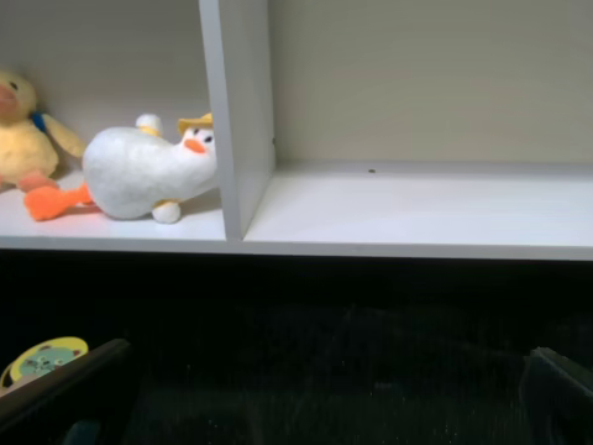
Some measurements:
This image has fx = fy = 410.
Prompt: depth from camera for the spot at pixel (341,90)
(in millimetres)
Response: 435 mm.

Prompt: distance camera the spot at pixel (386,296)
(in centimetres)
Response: 39.2 cm.

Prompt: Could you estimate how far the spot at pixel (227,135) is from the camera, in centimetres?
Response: 28.6 cm.

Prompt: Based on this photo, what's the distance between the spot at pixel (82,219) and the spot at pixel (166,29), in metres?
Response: 0.199 m.

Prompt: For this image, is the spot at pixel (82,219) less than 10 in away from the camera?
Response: No.

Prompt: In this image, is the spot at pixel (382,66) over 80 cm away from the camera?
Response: No.

